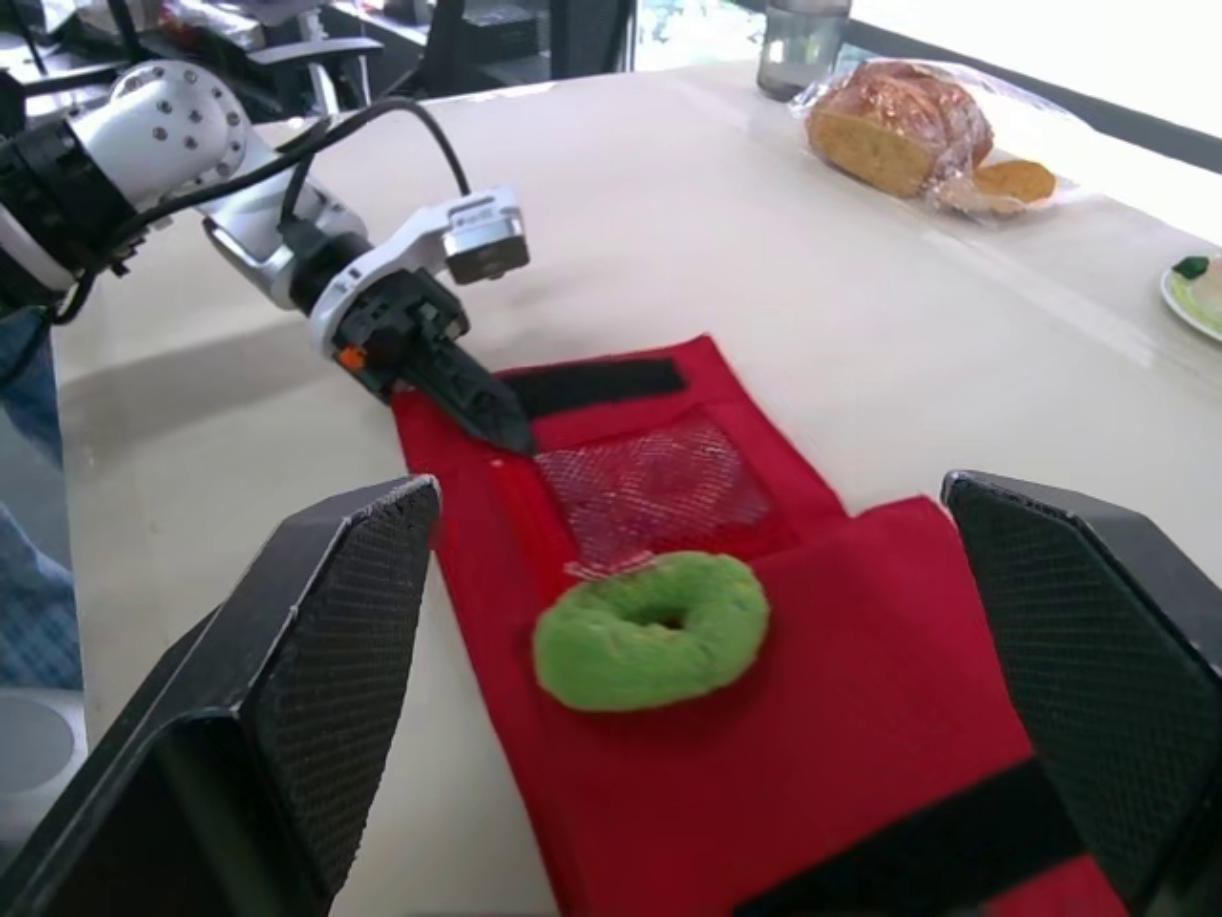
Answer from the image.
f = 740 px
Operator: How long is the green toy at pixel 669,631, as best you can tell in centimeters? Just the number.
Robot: 8.3
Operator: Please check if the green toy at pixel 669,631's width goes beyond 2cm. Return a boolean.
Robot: true
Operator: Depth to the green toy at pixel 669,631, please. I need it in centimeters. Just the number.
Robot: 24.9
